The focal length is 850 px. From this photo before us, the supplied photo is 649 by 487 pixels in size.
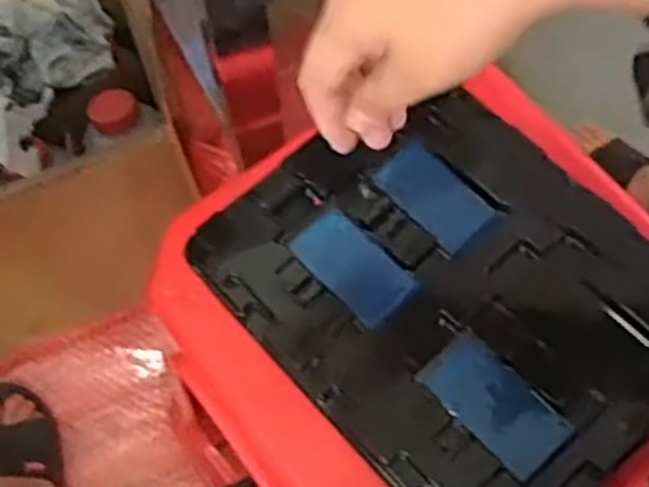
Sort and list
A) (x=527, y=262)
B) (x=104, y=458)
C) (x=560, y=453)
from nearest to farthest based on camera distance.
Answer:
(x=560, y=453), (x=527, y=262), (x=104, y=458)

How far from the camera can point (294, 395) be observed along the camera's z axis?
1.696 feet

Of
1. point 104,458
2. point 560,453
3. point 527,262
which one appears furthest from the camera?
point 104,458

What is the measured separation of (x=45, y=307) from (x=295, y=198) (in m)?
0.52

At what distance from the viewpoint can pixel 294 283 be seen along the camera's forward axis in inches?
21.20

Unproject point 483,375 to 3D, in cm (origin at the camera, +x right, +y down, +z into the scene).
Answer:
(9.5, 7.9, 51.1)

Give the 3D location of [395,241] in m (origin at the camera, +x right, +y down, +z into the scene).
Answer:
(0.046, -0.001, 0.551)

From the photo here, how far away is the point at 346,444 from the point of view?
50.4cm

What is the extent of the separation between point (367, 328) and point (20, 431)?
0.66m

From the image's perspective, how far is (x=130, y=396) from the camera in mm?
1022

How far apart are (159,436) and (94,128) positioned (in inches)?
14.75

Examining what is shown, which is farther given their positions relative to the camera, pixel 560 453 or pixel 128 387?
pixel 128 387

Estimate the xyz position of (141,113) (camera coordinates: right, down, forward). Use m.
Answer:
(-0.193, -0.137, 0.891)

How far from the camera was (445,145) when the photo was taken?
0.57 metres

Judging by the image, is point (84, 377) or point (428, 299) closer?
point (428, 299)

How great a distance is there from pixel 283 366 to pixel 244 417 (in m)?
0.04

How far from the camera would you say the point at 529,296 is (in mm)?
534

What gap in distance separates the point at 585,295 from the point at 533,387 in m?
0.07

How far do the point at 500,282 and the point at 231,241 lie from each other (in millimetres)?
174

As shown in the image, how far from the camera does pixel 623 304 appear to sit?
53.0cm

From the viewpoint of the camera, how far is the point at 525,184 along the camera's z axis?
56.0 cm

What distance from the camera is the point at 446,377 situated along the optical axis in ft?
1.67

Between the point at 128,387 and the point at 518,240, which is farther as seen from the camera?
the point at 128,387
